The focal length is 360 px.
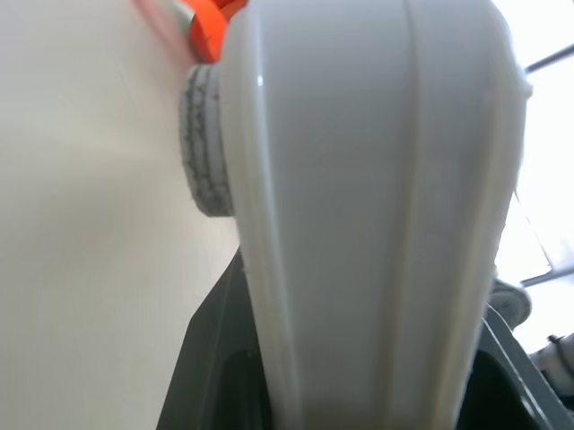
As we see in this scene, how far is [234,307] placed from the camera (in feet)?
0.211

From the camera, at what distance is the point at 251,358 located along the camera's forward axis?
0.190 feet

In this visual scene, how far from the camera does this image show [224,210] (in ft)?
0.199

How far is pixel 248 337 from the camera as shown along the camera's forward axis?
5.9 cm

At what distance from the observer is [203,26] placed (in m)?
0.337

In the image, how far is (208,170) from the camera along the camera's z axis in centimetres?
5.9

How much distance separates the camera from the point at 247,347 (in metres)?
0.058

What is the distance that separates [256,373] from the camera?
58mm
